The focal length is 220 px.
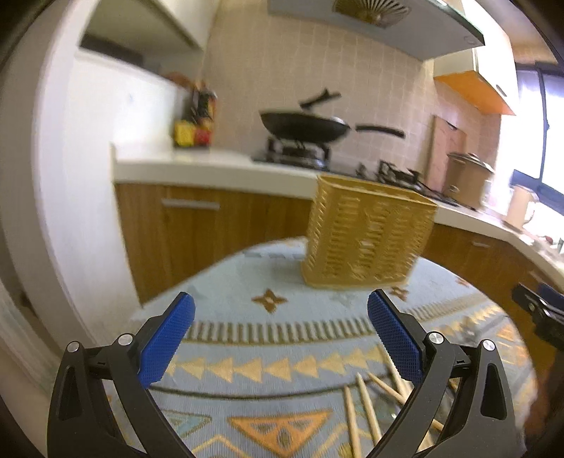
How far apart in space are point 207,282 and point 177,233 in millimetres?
275

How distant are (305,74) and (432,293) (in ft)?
3.288

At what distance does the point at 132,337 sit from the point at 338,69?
1156mm

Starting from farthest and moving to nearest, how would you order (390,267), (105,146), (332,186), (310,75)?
(310,75) → (105,146) → (390,267) → (332,186)

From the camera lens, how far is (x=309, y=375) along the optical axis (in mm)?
172

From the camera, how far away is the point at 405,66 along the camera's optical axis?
2.505 ft

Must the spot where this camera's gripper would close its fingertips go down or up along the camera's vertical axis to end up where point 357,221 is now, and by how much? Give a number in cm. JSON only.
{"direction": "up", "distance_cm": 5.0}

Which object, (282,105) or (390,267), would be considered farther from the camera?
(282,105)

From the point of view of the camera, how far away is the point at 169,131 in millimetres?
672

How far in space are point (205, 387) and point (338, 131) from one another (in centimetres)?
70.0

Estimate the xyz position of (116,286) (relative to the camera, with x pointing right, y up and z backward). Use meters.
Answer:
(-0.454, -0.145, -0.459)

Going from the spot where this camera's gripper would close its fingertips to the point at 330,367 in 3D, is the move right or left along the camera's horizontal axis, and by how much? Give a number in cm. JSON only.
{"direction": "right", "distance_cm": 4.8}

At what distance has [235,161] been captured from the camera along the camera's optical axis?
487 mm

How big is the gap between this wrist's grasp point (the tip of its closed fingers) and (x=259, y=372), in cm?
10.4

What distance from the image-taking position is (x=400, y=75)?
31.12 inches

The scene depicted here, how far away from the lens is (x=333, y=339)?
0.704 feet

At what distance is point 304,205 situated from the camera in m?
0.469

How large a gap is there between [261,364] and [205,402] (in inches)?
2.60

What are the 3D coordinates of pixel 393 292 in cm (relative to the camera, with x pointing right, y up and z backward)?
(17.4, -9.2, -29.6)

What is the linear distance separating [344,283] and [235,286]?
150 millimetres

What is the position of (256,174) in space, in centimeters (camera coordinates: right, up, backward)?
(-5.2, 12.0, -42.8)

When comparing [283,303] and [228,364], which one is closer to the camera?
[228,364]

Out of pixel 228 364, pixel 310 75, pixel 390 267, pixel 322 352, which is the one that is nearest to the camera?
pixel 228 364

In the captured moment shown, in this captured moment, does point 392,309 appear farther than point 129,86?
No

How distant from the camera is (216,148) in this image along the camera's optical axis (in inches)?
34.62

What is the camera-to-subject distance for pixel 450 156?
2.486ft

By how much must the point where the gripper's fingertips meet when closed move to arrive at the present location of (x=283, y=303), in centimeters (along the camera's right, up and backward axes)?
(0.3, -5.2, -13.1)
